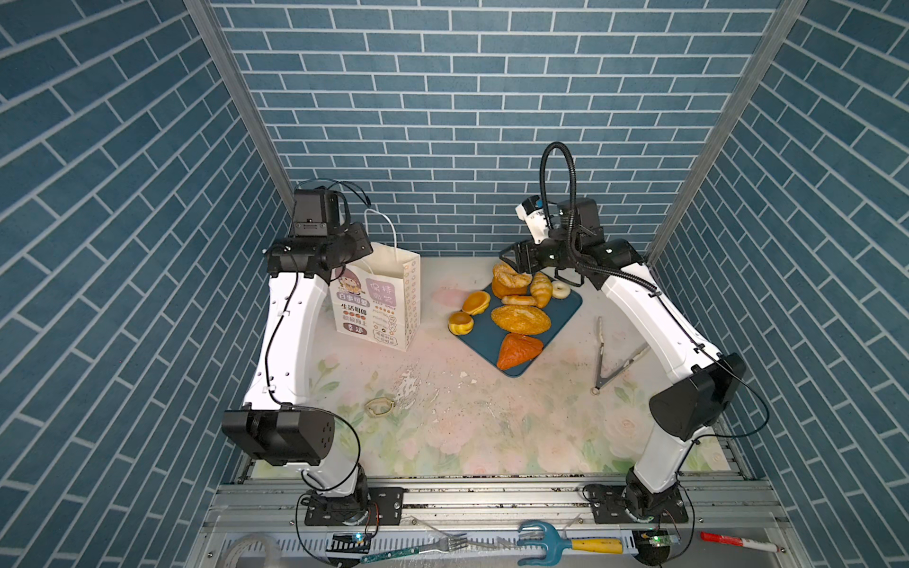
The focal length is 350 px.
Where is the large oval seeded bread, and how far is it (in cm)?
(506, 319), 101.9 cm
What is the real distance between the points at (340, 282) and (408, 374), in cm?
30.8
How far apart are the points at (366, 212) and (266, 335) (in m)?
0.449
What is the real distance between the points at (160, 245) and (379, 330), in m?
0.486
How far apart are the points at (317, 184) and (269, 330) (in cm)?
73.8
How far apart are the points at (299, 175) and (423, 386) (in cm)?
72.1
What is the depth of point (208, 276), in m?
0.752
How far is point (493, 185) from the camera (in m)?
1.060
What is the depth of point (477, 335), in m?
1.024
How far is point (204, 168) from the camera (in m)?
0.734
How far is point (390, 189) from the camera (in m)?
1.073
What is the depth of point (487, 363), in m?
0.979
